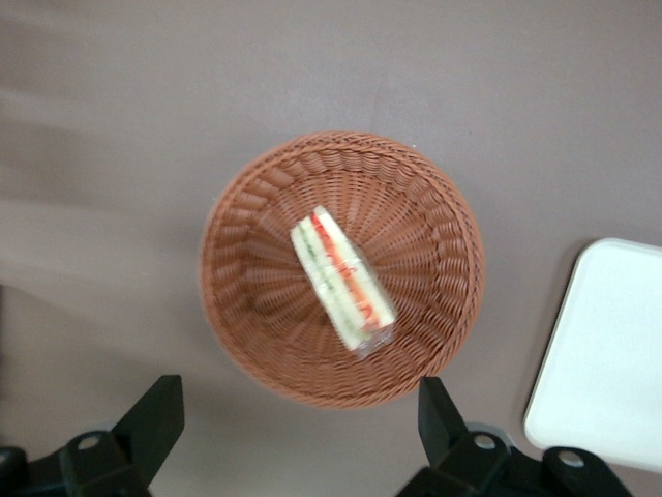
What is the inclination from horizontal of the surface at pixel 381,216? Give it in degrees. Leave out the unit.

13

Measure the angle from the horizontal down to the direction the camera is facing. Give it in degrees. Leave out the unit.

79

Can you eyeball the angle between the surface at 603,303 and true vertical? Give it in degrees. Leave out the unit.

90

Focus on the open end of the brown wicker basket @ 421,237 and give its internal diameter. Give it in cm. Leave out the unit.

27.5

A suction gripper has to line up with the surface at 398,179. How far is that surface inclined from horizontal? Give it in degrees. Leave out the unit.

63

